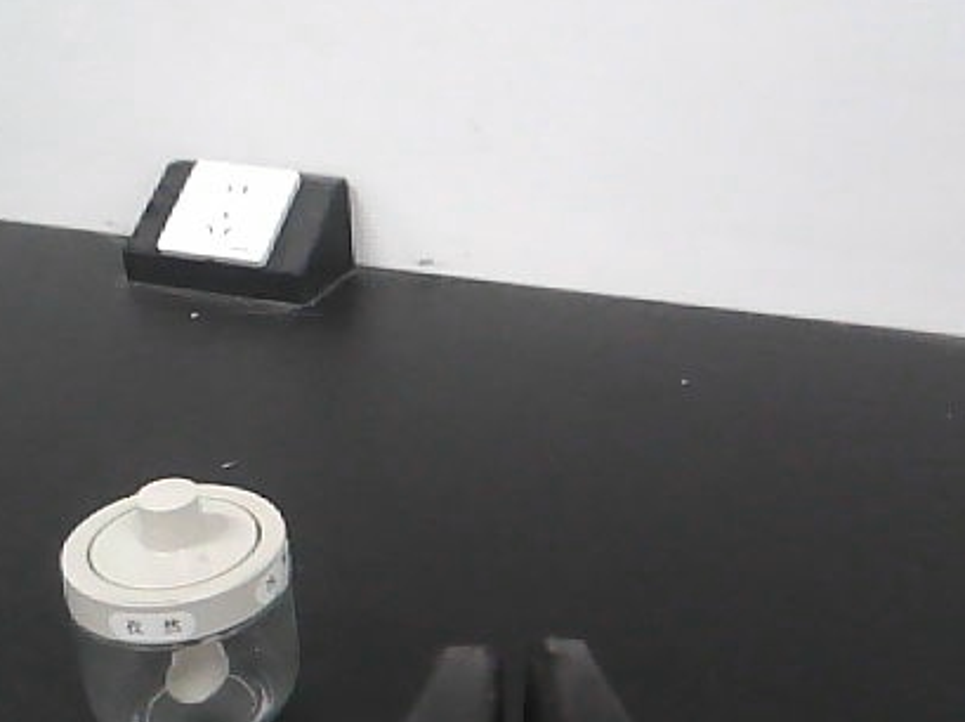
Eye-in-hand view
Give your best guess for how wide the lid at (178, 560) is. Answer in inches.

~3.1 inches

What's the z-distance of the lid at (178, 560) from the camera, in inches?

~16.3 inches

